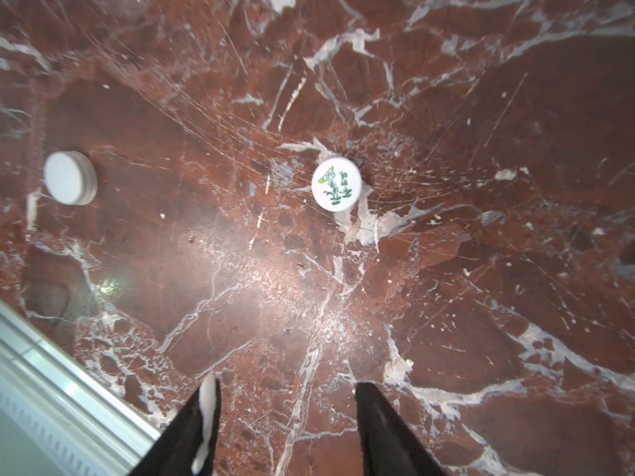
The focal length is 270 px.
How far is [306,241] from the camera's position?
18.2 centimetres

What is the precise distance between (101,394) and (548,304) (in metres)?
0.37

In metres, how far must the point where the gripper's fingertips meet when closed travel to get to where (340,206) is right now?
0.10

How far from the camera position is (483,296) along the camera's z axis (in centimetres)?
17.2

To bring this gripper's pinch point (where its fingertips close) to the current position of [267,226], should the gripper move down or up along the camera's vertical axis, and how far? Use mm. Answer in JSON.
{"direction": "up", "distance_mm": 59}

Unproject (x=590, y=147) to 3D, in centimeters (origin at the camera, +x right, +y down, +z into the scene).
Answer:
(13.4, -4.2, 15.1)

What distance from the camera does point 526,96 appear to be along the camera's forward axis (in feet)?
0.49

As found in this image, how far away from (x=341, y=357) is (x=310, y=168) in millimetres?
124

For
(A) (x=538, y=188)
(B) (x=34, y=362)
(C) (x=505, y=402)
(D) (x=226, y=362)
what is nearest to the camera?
(A) (x=538, y=188)

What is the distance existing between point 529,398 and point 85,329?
0.35 m

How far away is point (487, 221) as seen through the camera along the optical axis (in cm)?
16.4

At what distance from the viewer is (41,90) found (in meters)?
0.19

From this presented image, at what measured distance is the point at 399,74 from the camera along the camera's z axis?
156 mm

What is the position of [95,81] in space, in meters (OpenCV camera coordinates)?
(-0.167, -0.110, 0.183)

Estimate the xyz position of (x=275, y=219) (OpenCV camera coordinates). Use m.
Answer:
(-0.030, -0.012, 0.182)

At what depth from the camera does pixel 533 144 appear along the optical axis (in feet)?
0.51

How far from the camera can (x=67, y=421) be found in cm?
25.5

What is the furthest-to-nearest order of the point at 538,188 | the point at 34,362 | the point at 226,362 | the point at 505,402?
the point at 34,362
the point at 226,362
the point at 505,402
the point at 538,188

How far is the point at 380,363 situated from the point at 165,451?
15.5 cm

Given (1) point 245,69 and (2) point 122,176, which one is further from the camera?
(2) point 122,176

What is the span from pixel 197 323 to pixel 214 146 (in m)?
0.13

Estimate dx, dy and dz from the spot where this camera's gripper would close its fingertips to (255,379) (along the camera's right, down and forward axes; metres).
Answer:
(-0.039, 0.054, 0.114)

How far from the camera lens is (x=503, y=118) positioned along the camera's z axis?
0.505 feet

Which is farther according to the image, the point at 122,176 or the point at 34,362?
the point at 34,362

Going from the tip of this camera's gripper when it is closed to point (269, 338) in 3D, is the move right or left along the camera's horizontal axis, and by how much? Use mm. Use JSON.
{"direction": "left", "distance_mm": 26}

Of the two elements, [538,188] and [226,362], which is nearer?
[538,188]

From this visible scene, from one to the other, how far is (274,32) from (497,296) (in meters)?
0.20
